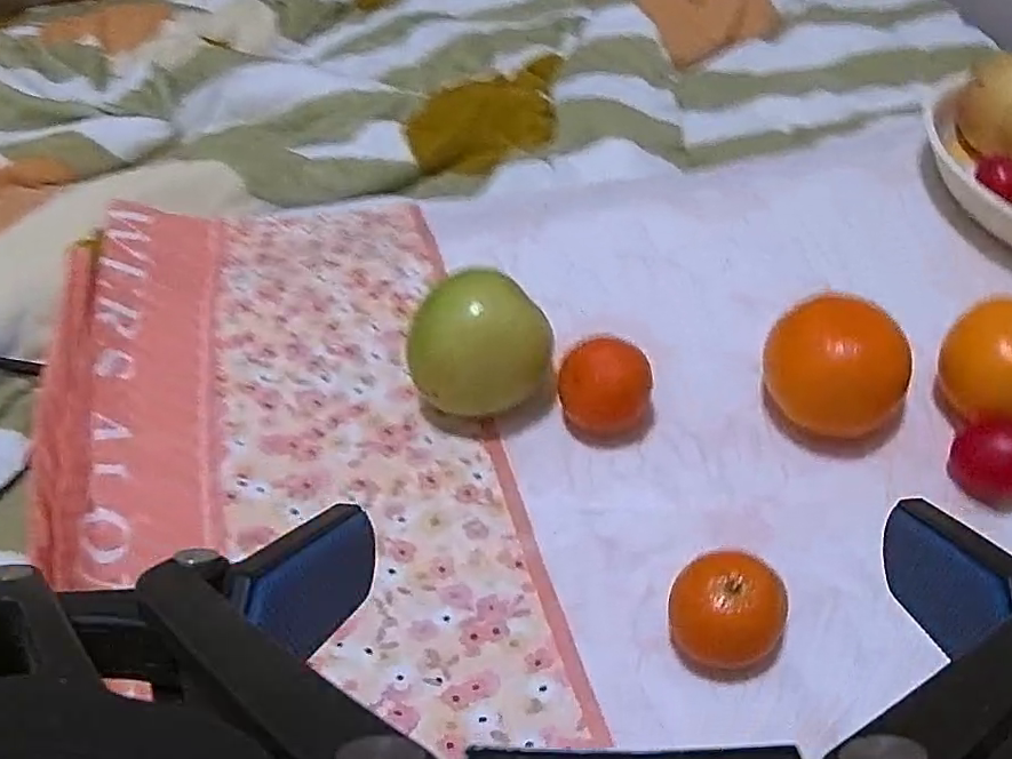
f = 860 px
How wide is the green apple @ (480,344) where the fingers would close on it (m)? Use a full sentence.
A grasp on the green apple @ (480,344) requires a jaw opening of about 0.054 m.

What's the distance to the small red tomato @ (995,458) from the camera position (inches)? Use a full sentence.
Measured from the camera, the small red tomato @ (995,458) is 11.5 in away.

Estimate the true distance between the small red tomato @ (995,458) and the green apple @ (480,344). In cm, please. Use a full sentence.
The 3D distance between the small red tomato @ (995,458) and the green apple @ (480,344) comes to 19.3 cm.

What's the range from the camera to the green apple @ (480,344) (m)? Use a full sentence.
The camera sees the green apple @ (480,344) at a depth of 0.302 m.

